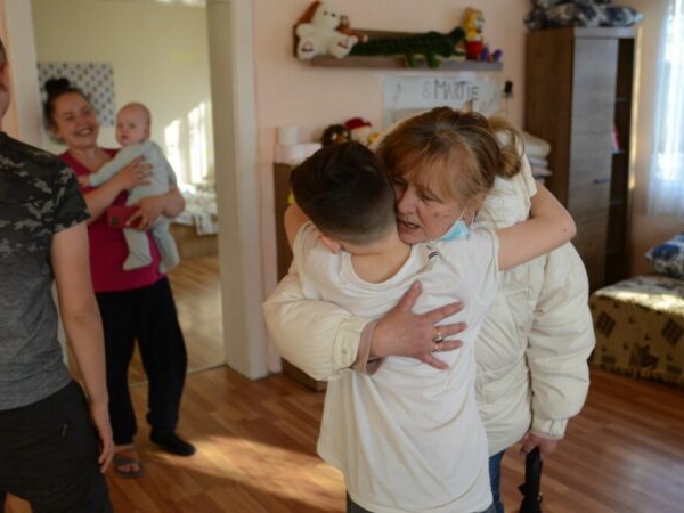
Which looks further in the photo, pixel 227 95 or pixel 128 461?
pixel 227 95

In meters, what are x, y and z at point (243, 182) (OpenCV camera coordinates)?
(-0.48, -0.36, 3.48)

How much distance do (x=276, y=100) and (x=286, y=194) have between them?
1.51ft

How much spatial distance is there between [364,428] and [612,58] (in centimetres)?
390

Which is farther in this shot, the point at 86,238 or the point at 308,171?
the point at 86,238

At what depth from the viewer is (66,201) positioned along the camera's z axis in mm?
1316

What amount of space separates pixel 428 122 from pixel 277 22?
252 cm

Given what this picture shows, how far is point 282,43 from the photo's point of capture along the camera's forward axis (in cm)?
347

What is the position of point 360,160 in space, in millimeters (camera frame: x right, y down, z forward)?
(26, -135, 1006)

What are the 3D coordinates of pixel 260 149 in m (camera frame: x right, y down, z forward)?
(-0.40, -0.52, 3.51)

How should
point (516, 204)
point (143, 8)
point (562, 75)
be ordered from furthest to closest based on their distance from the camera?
point (143, 8) > point (562, 75) > point (516, 204)

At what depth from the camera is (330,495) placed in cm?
258

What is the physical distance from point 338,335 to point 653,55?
4170 mm

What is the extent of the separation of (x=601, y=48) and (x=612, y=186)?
0.94 metres

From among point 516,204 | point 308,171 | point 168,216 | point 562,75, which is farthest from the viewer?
point 562,75

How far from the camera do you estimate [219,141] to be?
3.57 m

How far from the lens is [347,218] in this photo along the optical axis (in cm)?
102

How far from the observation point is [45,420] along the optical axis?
4.41 ft

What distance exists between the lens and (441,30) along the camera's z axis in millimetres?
4079

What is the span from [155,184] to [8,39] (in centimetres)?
82

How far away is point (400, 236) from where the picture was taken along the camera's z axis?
1.14 m

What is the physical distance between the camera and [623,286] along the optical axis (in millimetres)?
3856

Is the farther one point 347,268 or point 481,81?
point 481,81
